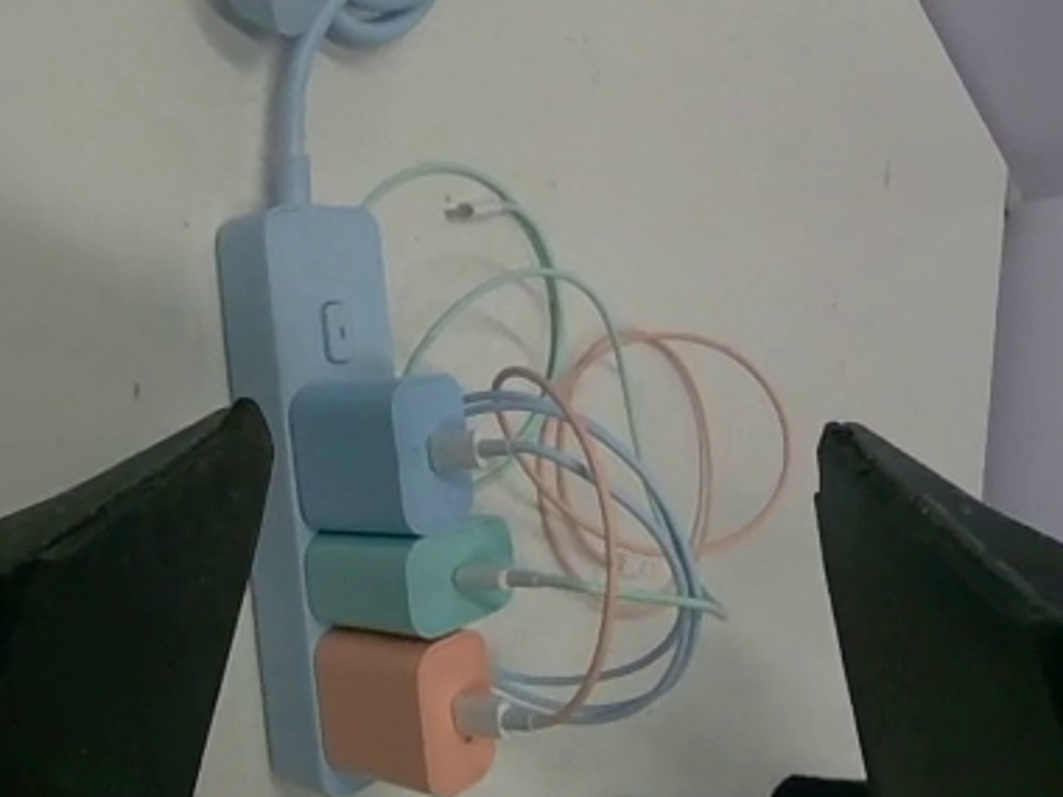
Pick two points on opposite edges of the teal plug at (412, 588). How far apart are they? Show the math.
Real size ≈ 2.6 cm
Edge pixels: (406, 538), (418, 635)
Size in the image = √((418 - 406)² + (635 - 538)²) = 98 px
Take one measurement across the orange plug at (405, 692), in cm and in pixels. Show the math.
Real size ≈ 4.1 cm
Edge pixels: (405, 638), (405, 787)
Size in the image = 787 - 638 = 149 px
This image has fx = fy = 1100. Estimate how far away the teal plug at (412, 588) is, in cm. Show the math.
Distance from the camera = focal length · real size / size in the image = 1100 · 2.6 / 98 = 29.2 cm
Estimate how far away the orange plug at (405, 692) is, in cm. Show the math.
Distance from the camera = focal length · real size / size in the image = 1100 · 4.1 / 149 = 30.3 cm
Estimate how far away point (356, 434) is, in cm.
29.2
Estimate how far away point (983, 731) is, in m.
0.089
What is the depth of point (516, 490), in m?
0.426
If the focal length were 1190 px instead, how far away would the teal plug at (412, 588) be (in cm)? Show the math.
Distance from the camera = focal length · real size / size in the image = 1190 · 2.6 / 98 = 31.6 cm
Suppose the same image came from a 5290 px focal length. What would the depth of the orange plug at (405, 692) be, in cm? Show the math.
Distance from the camera = focal length · real size / size in the image = 5290 · 4.1 / 149 = 145.6 cm
